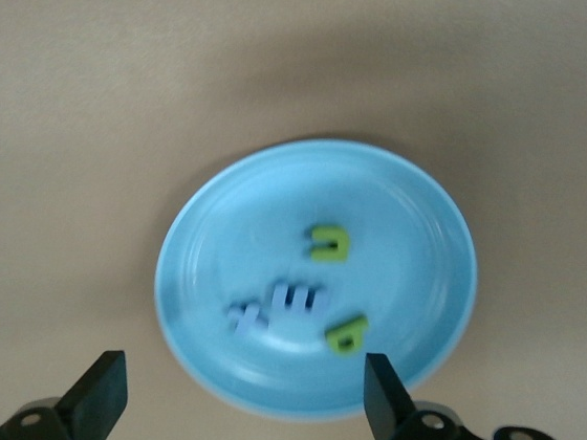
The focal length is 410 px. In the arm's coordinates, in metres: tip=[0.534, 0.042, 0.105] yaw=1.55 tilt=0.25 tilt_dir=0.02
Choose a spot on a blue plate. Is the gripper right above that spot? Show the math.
Blue plate: at (238, 243)
Where the gripper would land: (253, 259)
Error right in the image ≈ -0.008 m
Error up in the image ≈ 0.012 m
Image right, in the arm's axes = (cos(yaw), sin(yaw)) = (cos(1.55), sin(1.55)) = (0.021, 1.000)
Image up, in the arm's axes = (-sin(yaw), cos(yaw)) = (-1.000, 0.021)
Move = error right · image right + error up · image up = -0.008 · (0.021, 1.000) + 0.012 · (-1.000, 0.021) = (-0.012, -0.008) m
Goal = tip + move = (0.534, 0.042) + (-0.012, -0.008) = (0.522, 0.034) m
Distance to move = √((-0.012)² + (-0.008)²) = 0.014 m
Lined up (within 0.02 m)? 0.014 < 0.02, so yes
